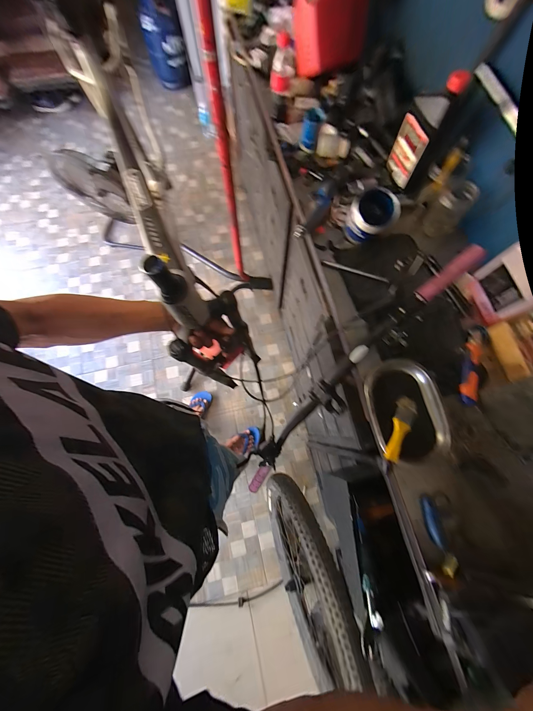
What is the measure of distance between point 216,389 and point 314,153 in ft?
3.619

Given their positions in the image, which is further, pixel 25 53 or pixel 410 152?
pixel 25 53

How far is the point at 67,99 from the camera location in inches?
71.60

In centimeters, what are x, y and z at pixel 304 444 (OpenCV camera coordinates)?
(19.6, 45.4, 131.0)

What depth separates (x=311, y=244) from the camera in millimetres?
652

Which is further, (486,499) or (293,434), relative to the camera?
(293,434)

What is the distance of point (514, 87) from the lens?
0.519 metres

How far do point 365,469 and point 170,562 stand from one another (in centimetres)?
56.6

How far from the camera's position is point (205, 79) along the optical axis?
1.616 metres

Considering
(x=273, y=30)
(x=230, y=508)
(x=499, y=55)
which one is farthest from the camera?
(x=230, y=508)

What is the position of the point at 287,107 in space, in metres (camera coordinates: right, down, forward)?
(0.064, -0.756, 0.778)

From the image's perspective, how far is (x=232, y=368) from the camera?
1.426 m

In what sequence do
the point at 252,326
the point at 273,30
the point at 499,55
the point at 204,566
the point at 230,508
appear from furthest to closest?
the point at 252,326 > the point at 230,508 > the point at 273,30 > the point at 499,55 > the point at 204,566

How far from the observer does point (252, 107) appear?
3.558ft

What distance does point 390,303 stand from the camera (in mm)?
507

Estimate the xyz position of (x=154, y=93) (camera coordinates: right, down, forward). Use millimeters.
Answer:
(-816, -1904, 1856)

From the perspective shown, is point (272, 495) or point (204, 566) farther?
point (272, 495)

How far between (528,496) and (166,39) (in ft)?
9.485

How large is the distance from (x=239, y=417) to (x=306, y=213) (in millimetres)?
1008

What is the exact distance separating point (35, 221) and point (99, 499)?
7.247ft

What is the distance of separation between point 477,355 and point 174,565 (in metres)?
0.676

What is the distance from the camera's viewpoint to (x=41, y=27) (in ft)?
4.785

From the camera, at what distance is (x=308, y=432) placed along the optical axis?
1.338m
